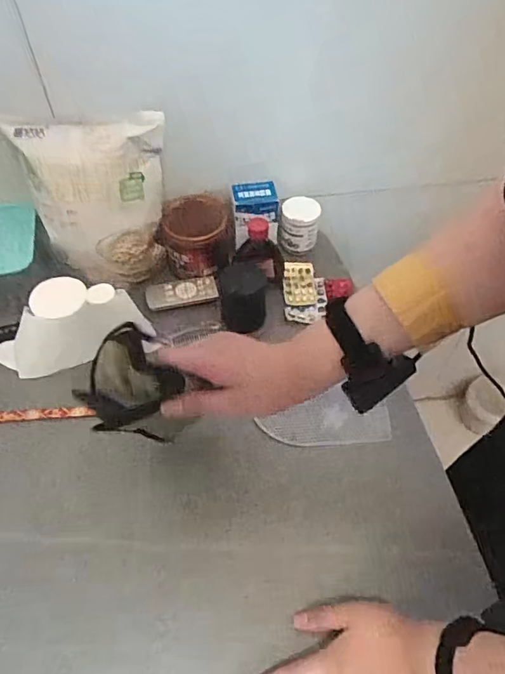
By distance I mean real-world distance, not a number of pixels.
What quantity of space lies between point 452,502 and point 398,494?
6.1 cm

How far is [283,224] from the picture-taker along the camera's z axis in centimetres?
78.4

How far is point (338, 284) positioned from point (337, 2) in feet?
1.243

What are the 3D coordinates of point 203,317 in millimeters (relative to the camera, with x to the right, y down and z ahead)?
(-74, -30, 765)

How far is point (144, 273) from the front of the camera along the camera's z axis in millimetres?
771

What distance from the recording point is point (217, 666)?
21.37 inches

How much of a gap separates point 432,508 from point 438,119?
2.030 ft

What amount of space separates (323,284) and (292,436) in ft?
0.870

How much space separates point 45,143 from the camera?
64.3 centimetres

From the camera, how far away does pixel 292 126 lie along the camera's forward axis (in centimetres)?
79.7

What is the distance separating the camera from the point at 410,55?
0.709 m

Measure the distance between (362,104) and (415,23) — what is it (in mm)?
134

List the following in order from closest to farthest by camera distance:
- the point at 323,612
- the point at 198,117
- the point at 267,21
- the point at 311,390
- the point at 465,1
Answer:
the point at 311,390 < the point at 323,612 < the point at 267,21 < the point at 465,1 < the point at 198,117

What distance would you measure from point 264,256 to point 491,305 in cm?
37.9

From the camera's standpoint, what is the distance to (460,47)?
72.1cm

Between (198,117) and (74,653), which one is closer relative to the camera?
(74,653)

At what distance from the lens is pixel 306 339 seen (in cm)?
46.9

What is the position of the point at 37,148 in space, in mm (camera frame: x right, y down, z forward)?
(-276, -242, 644)

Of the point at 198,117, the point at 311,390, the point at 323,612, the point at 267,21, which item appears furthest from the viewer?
the point at 198,117

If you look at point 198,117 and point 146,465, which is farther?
point 198,117

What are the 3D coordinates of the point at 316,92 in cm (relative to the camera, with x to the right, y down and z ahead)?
(9.3, -35.6, 73.0)

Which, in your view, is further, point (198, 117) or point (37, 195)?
point (198, 117)

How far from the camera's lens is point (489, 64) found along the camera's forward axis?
0.756 m
